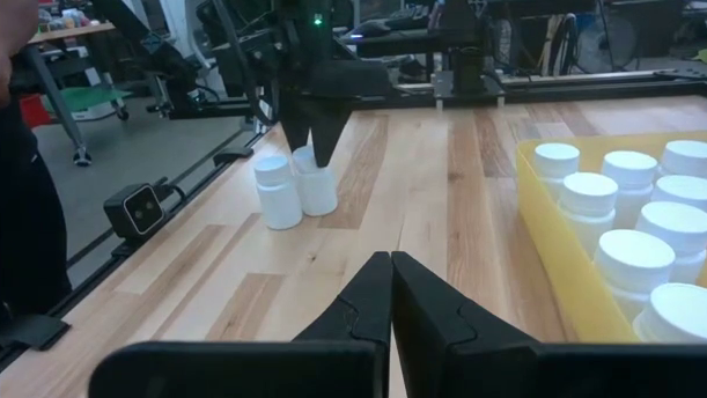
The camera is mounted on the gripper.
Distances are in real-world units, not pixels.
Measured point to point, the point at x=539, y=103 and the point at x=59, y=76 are 3846 mm apart.
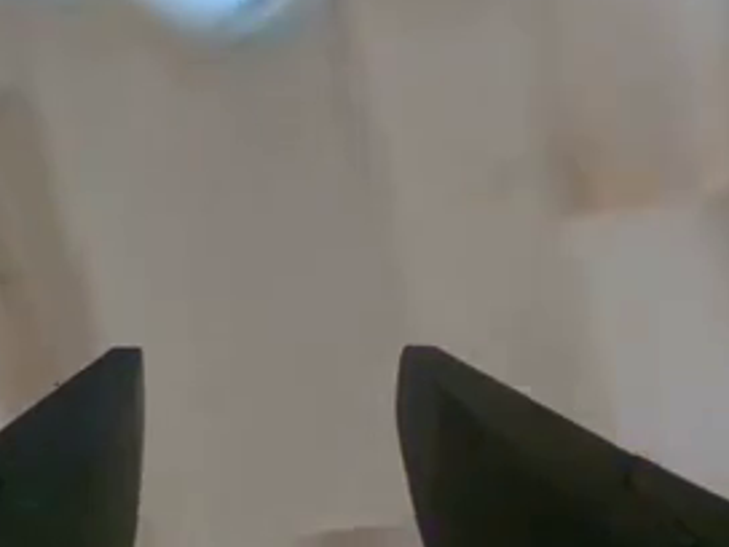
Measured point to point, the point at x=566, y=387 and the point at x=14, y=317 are 164 mm apart.
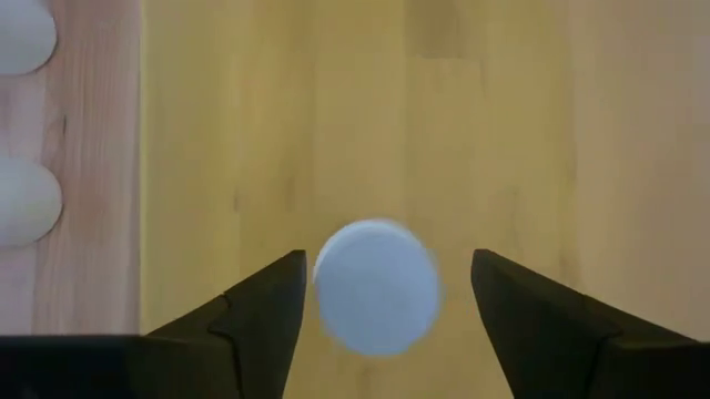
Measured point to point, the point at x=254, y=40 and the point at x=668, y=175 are 224 mm apart.
